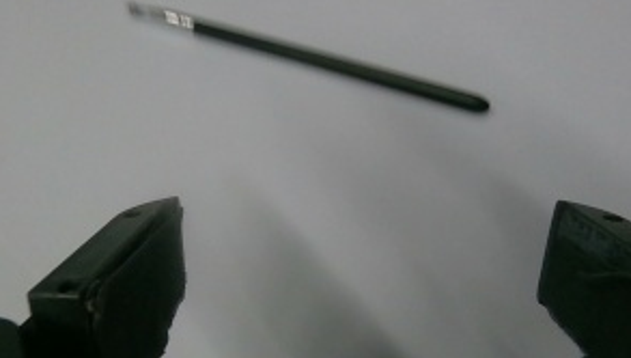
Operator: What is the direct line distance between the spot at pixel (414, 5) and the pen near (313, 52) in cm? Round it. Reply in plain English.
Robot: Approximately 4 centimetres.
Operator: I'd like the distance from the camera to the pen near (313, 52). I need it in cm. Round it. Reply in plain English.
Robot: It's roughly 18 centimetres from the lens.
Operator: What depth does the camera see the spot at pixel (141, 54) at in cm? Round it. Reply in plain English.
Robot: About 19 centimetres.
Operator: The spot at pixel (362, 85) is how far from the camera in cm? Round it. Reply in plain English.
Robot: Around 17 centimetres.
Operator: Check whether the distance from the camera to the spot at pixel (597, 255) exceeds 3 centimetres. True or false?
Robot: True.
Operator: Between the spot at pixel (141, 54) and the spot at pixel (440, 59), how far is it in cm? Round it. Reply in plain English.
Robot: It comes to 12 centimetres.
Operator: Could you check if the spot at pixel (334, 26) is closer to the camera than 9 centimetres? True or false?
Robot: False.
